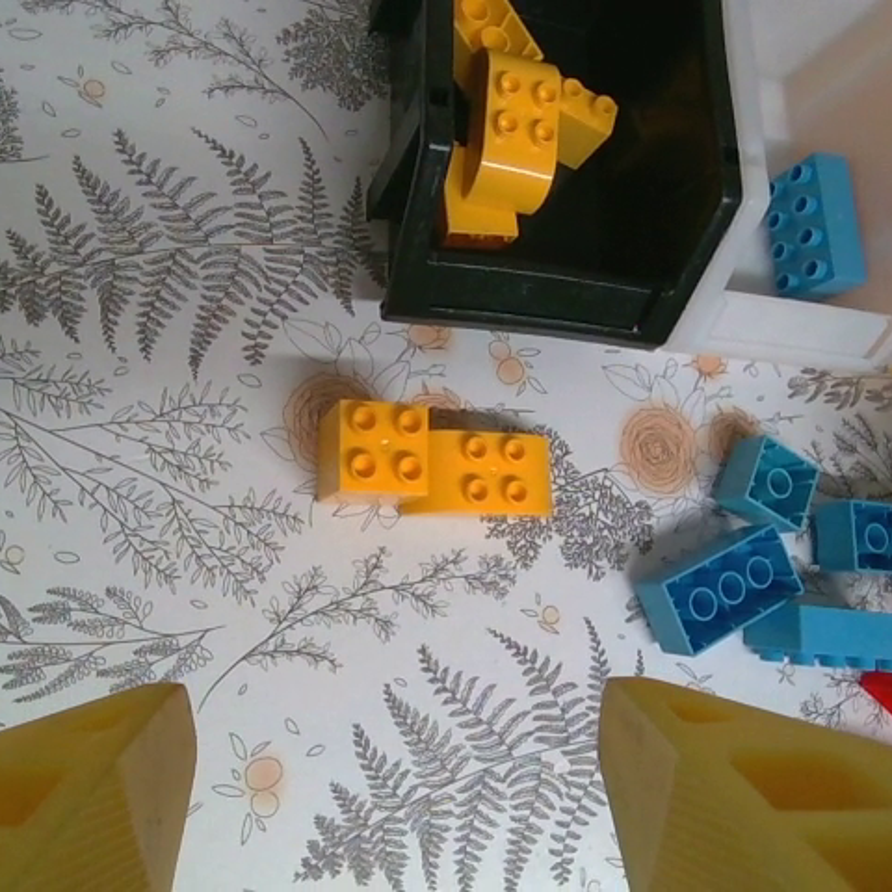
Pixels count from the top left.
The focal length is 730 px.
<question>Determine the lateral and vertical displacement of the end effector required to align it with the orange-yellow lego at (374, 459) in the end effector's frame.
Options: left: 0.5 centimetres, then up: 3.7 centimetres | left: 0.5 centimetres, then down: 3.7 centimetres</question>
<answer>left: 0.5 centimetres, then down: 3.7 centimetres</answer>
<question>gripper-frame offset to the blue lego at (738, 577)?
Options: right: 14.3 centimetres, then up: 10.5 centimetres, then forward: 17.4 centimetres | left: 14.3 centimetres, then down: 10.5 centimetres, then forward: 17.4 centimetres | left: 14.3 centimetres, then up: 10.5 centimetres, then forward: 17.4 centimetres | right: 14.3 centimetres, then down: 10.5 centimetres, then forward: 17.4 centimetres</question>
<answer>right: 14.3 centimetres, then down: 10.5 centimetres, then forward: 17.4 centimetres</answer>
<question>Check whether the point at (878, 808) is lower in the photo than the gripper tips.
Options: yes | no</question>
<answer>yes</answer>
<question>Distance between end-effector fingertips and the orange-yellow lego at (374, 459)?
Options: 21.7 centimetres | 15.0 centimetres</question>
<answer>15.0 centimetres</answer>
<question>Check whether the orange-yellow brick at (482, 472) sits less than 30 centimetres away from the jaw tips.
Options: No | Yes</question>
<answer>Yes</answer>
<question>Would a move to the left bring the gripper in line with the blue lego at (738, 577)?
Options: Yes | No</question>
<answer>No</answer>
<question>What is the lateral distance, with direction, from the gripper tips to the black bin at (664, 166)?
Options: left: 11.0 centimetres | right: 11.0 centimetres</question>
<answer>right: 11.0 centimetres</answer>
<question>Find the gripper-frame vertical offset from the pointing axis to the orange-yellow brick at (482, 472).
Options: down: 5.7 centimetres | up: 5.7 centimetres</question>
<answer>down: 5.7 centimetres</answer>
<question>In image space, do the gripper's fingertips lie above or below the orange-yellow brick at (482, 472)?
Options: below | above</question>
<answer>below</answer>
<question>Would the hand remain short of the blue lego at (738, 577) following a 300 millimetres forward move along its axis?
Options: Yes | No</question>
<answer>No</answer>
